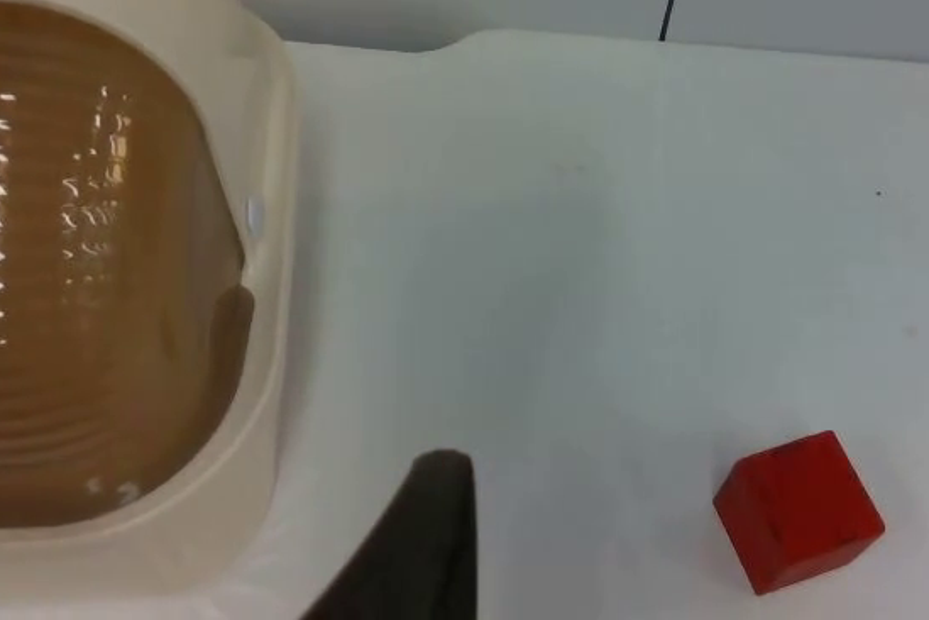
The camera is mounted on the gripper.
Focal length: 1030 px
Which way should the red block at (797, 510) slide to reach the nearer side edge of the photo, left or right?
Answer: right
Which side edge, left or right, would the red block at (797, 510) leave the frame through if it took the shortest horizontal path out?
Answer: right
